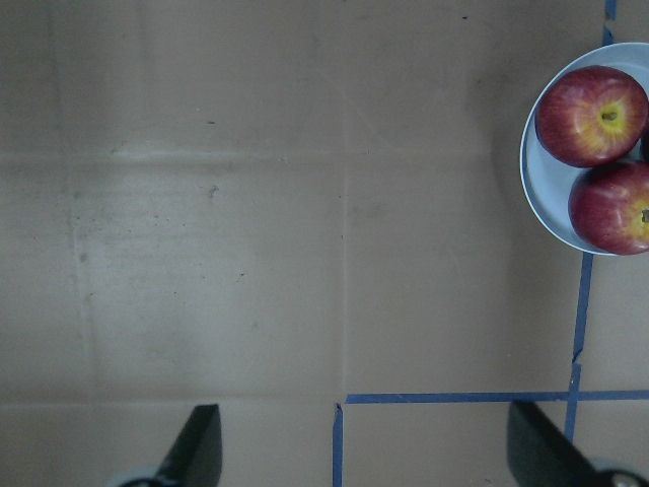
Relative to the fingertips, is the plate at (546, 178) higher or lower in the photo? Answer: higher
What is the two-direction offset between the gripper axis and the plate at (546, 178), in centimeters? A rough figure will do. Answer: right by 19, up by 9
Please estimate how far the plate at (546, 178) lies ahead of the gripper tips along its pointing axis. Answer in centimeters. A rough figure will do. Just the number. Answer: 28
